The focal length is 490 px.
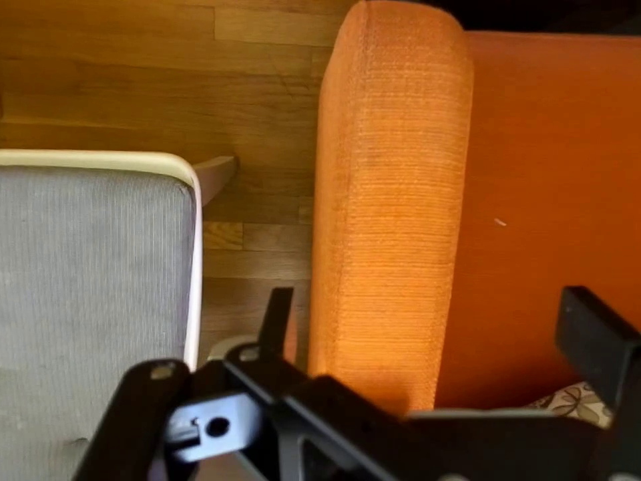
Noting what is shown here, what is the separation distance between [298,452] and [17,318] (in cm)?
52.5

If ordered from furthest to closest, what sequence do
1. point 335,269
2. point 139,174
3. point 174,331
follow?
1. point 174,331
2. point 139,174
3. point 335,269

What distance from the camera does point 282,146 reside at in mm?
991

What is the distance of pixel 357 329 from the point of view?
33.1 centimetres

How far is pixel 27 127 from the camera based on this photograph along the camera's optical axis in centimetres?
99.0

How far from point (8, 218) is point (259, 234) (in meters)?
0.554

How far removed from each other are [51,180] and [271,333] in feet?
1.450

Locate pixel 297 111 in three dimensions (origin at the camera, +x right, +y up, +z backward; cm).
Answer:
(-4.6, 25.9, -98.4)

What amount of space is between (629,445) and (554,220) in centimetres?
48.5

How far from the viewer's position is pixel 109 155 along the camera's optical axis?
48.8 cm

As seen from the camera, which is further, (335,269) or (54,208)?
(54,208)

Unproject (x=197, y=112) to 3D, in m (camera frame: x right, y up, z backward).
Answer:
(-0.244, 0.254, -0.982)

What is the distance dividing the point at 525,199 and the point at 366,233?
0.874 ft

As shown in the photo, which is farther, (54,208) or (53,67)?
(53,67)

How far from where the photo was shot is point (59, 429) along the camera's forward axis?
21.43 inches

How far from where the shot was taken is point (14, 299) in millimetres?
512

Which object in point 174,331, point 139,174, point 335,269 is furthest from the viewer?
point 174,331

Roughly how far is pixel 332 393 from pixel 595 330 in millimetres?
85

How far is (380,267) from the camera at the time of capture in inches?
12.63

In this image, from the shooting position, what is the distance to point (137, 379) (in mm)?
104

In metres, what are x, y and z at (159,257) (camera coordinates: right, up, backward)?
(-0.165, -0.018, -0.509)

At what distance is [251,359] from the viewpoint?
0.112 meters

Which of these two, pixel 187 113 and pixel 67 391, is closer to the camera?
pixel 67 391
